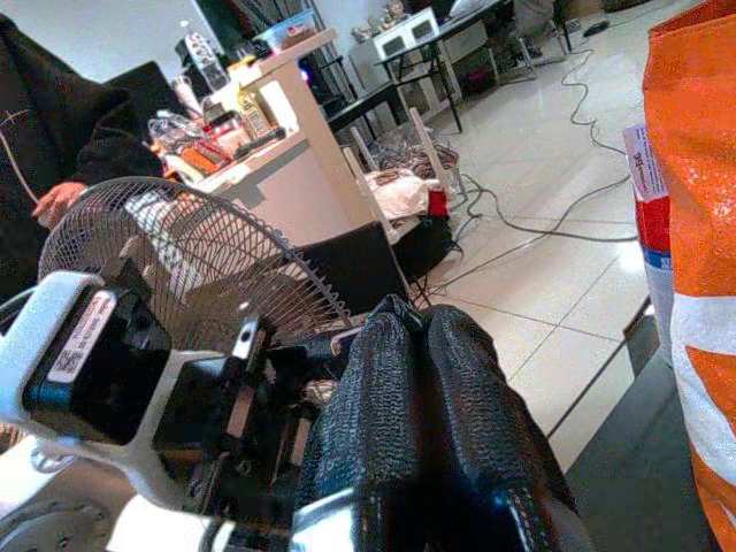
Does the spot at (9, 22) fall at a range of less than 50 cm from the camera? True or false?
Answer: false
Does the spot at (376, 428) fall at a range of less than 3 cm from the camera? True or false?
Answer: false
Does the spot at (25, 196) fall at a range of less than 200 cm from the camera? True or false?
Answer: true
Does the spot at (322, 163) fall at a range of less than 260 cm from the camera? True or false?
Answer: true
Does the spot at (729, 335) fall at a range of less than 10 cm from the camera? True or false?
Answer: false
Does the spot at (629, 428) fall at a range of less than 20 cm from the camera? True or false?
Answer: false
